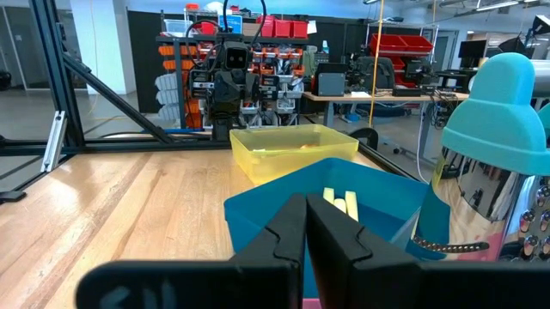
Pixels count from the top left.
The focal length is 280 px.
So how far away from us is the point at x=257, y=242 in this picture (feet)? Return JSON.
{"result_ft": 0.2}

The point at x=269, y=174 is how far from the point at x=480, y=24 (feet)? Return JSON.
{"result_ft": 19.5}

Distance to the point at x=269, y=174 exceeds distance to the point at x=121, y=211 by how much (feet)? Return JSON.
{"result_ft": 0.3}

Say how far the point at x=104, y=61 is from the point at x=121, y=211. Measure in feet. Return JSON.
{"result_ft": 15.7}

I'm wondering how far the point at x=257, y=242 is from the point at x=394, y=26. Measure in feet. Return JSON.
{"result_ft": 18.3}

